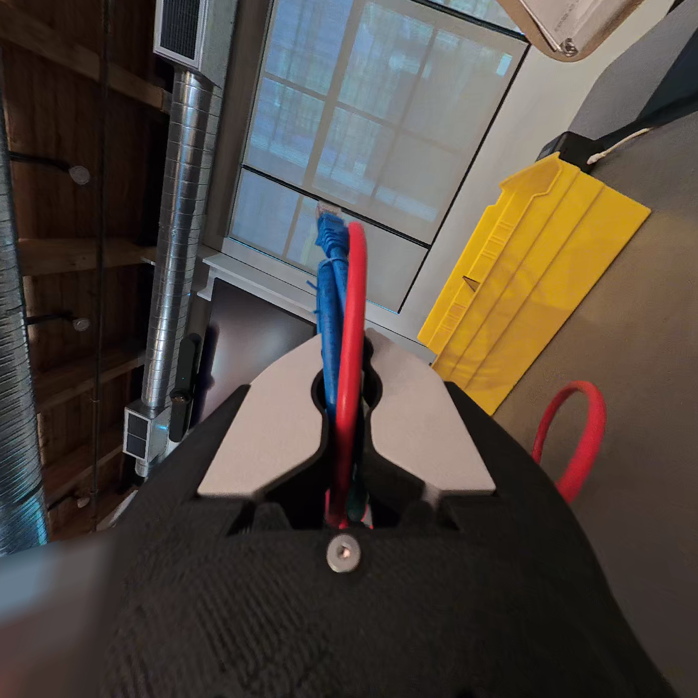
Question: What's the range from the camera to the spot at x=228, y=357? Reply in plain English.
Answer: It's roughly 1.86 m from the lens.

Question: What's the range from the camera to the spot at x=182, y=257? Reply in plain English.
Answer: It's roughly 2.59 m from the lens.

Question: What's the range from the camera to the spot at x=40, y=251? Reply in plain English.
Answer: It's roughly 2.04 m from the lens.

Question: What's the range from the camera to the spot at x=323, y=29? Reply in plain English.
Answer: It's roughly 2.40 m from the lens.

Question: What's the range from the camera to the spot at x=201, y=65? Reply in plain English.
Answer: It's roughly 1.88 m from the lens.

Question: What's the range from the camera to the spot at x=25, y=514? Reply in plain English.
Answer: It's roughly 2.22 m from the lens.

Question: How far back from the lens is the spot at x=80, y=160? Reply in plain English.
Answer: Roughly 2.20 m.

